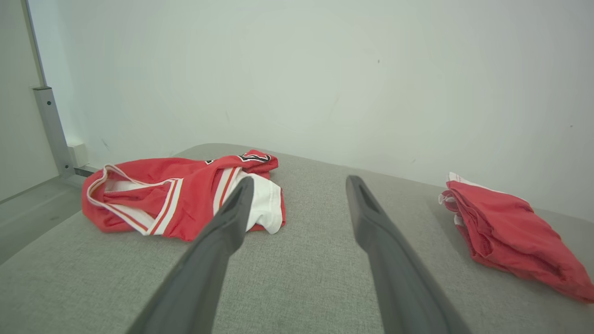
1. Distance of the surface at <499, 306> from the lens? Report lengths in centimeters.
About 23.8 cm
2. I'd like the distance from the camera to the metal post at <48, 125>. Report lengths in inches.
About 26.4 in
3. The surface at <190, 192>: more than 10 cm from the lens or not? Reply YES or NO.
YES
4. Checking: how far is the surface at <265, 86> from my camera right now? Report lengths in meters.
About 0.639 m
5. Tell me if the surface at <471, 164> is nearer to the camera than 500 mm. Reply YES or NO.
NO
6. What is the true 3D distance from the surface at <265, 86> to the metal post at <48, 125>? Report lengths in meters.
About 0.708 m
